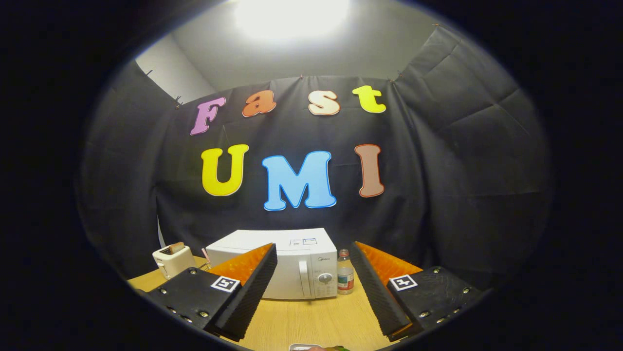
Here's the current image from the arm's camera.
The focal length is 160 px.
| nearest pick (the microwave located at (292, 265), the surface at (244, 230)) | The microwave located at (292, 265). |
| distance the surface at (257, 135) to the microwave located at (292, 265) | 74.1 centimetres. |
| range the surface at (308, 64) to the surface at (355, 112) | 151.0 centimetres. |
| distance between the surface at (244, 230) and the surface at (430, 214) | 86.9 centimetres. |
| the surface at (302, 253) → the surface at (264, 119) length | 80.6 centimetres. |
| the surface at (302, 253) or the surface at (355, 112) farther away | The surface at (355, 112). |
